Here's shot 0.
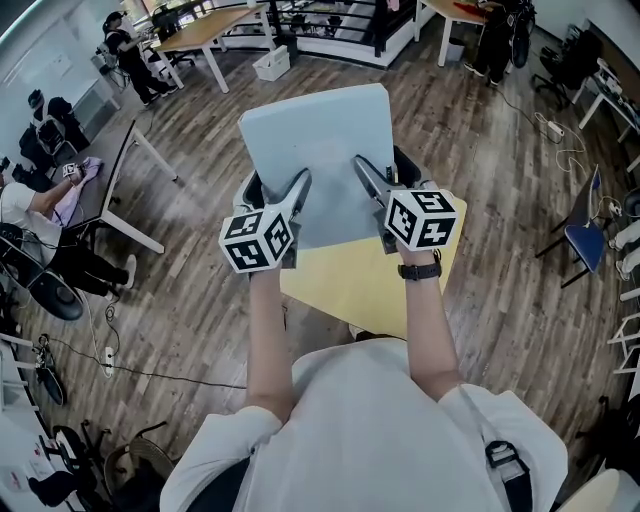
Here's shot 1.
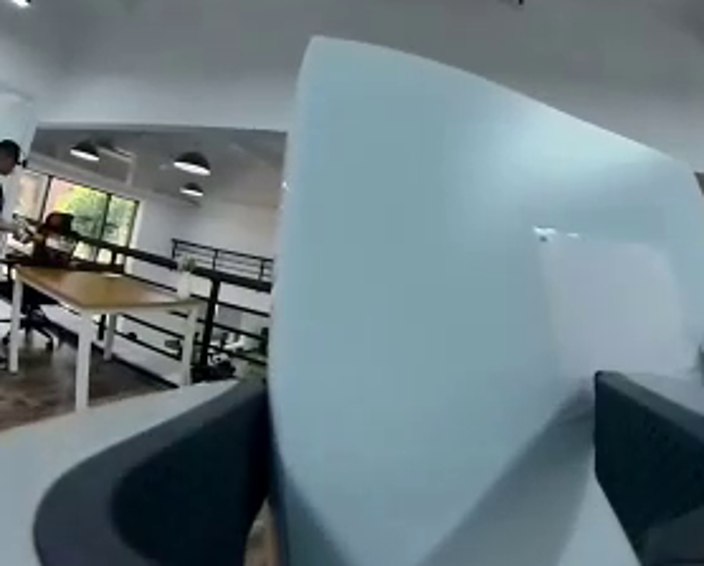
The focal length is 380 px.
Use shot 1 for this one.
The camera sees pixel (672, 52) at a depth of 1.91 m.
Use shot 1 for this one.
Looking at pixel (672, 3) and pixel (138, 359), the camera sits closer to pixel (672, 3).
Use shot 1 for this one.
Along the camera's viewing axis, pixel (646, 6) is 1.90 m out.
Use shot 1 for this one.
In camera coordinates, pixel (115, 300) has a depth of 2.37 m.
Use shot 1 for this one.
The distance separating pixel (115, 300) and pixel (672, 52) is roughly 4.37 m.
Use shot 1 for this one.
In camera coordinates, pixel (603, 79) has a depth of 2.11 m.
